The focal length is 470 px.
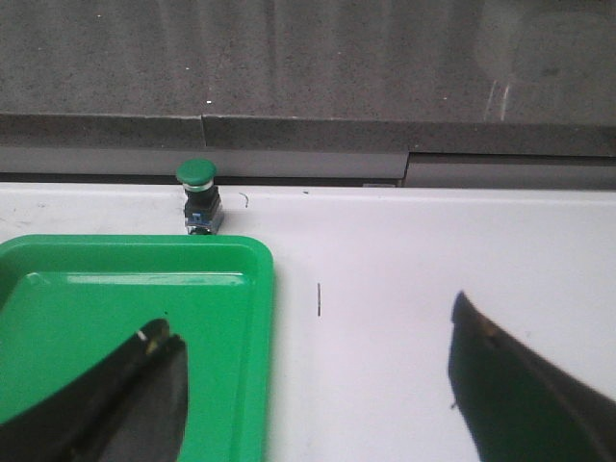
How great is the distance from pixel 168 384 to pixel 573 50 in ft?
2.350

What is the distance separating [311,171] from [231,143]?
10.2 cm

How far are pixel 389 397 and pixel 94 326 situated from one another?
25.5cm

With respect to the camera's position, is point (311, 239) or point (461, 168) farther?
point (461, 168)

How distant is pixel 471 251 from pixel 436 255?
0.123ft

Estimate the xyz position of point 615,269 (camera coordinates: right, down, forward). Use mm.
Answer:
(308, 50, 474)

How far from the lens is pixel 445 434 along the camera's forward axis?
351 millimetres

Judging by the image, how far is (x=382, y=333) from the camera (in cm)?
41.4

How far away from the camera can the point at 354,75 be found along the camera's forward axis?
577mm

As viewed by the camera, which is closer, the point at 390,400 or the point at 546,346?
the point at 390,400

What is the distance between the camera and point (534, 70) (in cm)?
59.5

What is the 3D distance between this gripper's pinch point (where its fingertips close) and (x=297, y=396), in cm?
27.5

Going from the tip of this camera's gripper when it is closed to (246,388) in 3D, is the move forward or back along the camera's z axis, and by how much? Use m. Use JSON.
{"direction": "forward", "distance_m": 0.230}

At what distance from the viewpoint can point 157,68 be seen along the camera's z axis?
1.902ft

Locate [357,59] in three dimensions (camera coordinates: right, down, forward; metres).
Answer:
(0.068, -0.207, 0.613)

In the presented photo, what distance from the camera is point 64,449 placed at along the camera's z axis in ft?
0.215

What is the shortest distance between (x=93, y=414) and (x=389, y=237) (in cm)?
44.7

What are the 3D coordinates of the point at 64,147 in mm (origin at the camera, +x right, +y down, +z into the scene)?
(-266, -80, 528)

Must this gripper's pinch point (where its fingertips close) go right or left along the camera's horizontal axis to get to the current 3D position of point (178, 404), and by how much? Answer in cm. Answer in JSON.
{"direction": "left", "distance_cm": 3.3}

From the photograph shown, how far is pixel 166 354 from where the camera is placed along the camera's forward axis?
0.104 meters

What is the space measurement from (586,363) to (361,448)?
0.673 feet

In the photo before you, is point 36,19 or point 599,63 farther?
point 36,19

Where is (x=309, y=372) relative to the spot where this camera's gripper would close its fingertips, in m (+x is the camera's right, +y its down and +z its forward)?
(0.001, 0.092, 0.269)

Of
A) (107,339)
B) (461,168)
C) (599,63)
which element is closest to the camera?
(107,339)

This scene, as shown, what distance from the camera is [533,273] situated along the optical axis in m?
0.469

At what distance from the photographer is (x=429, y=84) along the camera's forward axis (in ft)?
1.846

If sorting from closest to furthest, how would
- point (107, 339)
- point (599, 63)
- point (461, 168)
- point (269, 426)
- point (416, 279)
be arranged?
point (269, 426) → point (107, 339) → point (416, 279) → point (461, 168) → point (599, 63)
